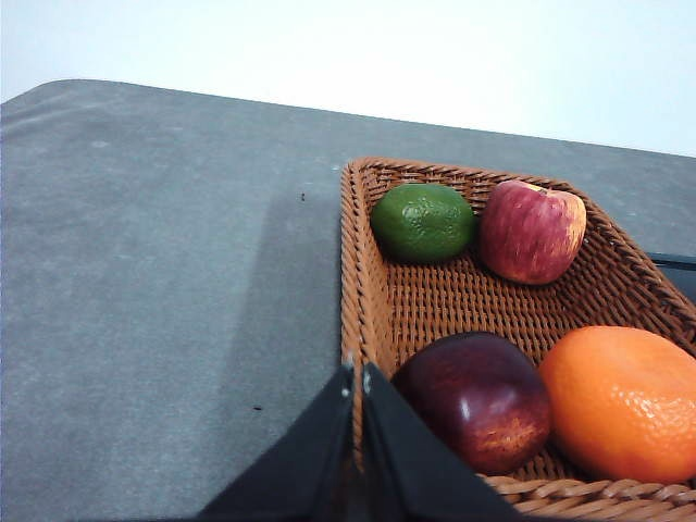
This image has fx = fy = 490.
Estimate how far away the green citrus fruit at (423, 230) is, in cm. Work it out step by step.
Physical span ~ 5.9 cm
Endpoints: (423, 183), (423, 263)
Span in the image = 263 - 183 = 80 px
Distance from the camera = focal length * physical span / span in the image = 490 * 5.9 / 80 = 36.1 cm
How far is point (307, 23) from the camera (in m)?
0.651
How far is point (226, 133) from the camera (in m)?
0.582
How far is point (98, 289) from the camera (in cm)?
31.7
